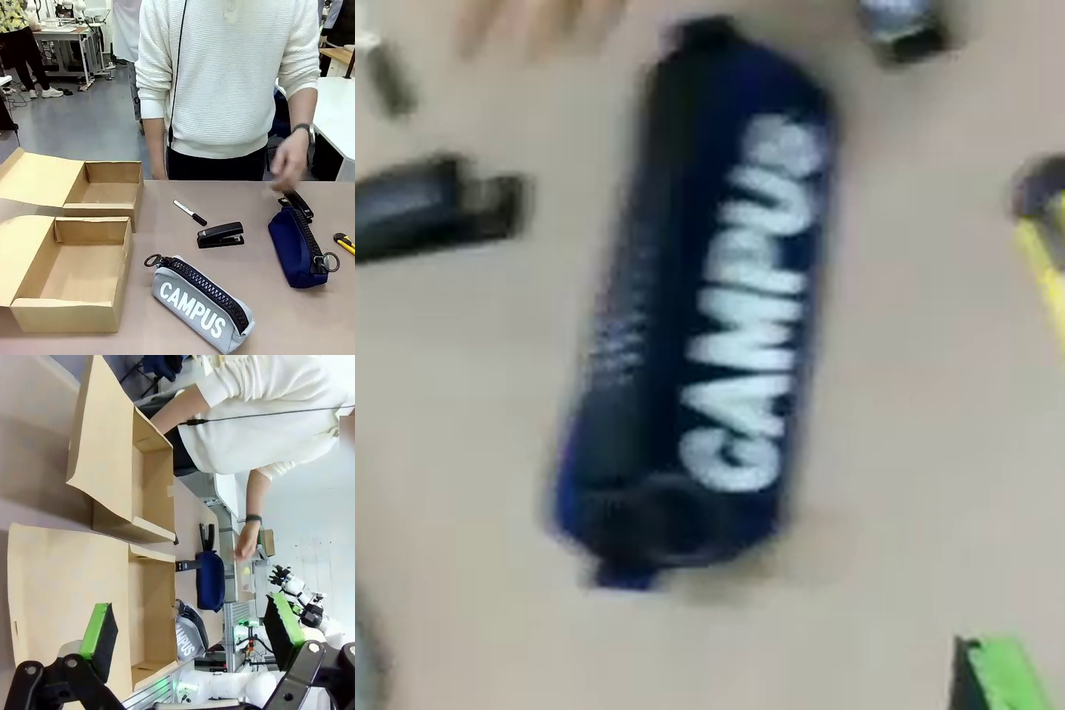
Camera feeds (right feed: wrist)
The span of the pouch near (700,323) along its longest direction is 215 mm.
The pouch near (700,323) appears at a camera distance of 429 mm.
